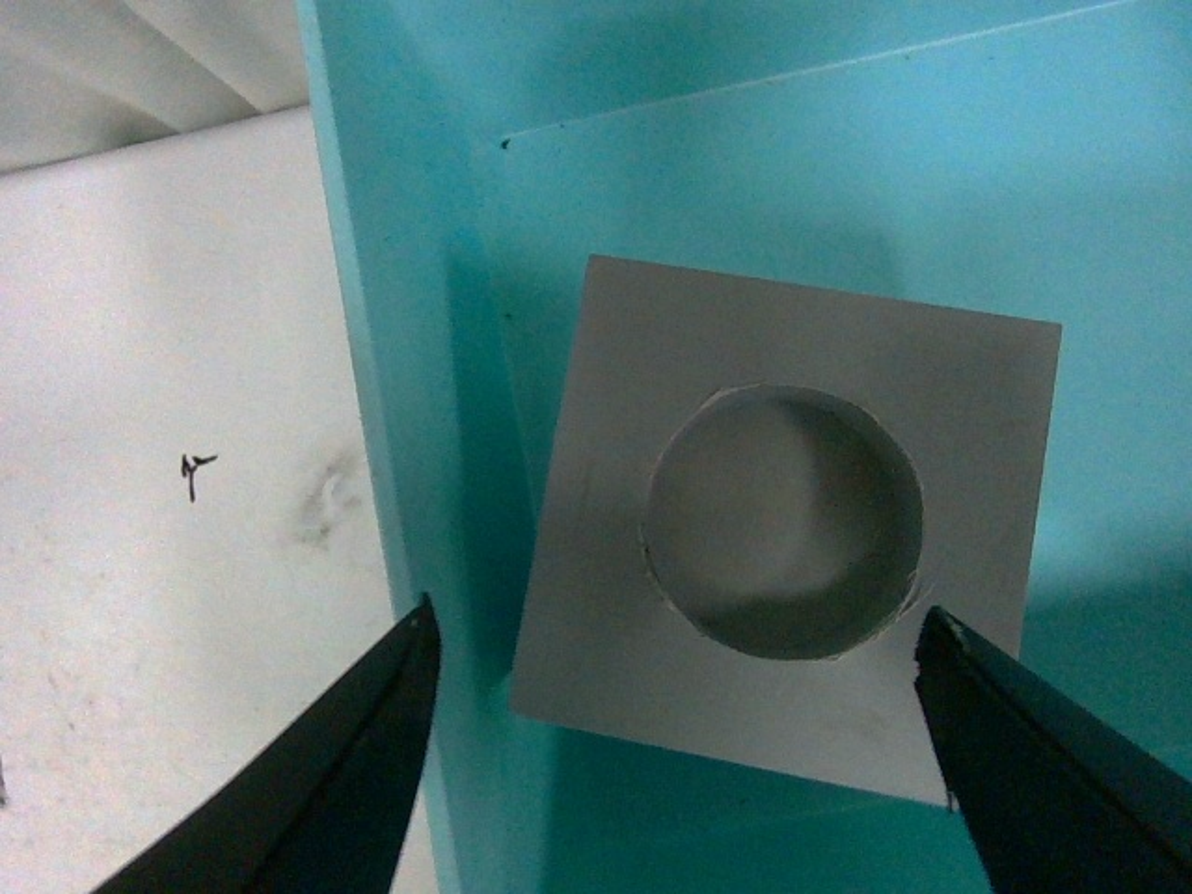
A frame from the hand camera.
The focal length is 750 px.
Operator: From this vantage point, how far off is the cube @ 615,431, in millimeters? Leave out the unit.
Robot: 137
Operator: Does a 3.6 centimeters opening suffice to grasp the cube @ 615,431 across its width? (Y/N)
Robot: N.
